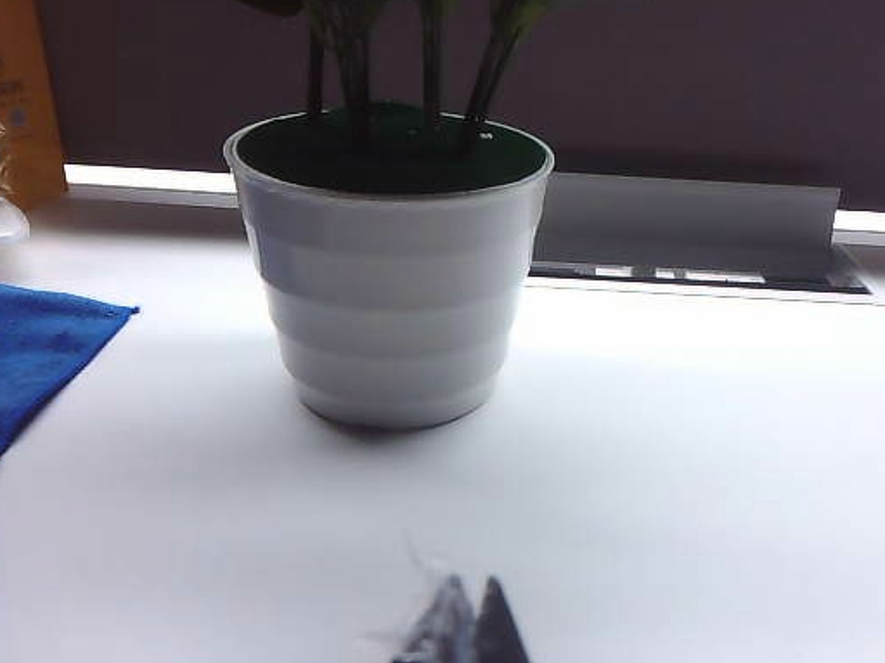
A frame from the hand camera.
The blue cloth near (30,354) - right of the hand or not? (yes/no)
Answer: No
How far is the plant pot near (390,284) from my fingertips? Use centimeters. Tell me briefly.
Answer: My estimate: 26.5 cm.
Ignoring left-right and up-down, how far ahead of the fingers along the approach axis is the blue cloth near (30,354)? Use centimeters. Tell me briefly.
Answer: 29.8 cm.
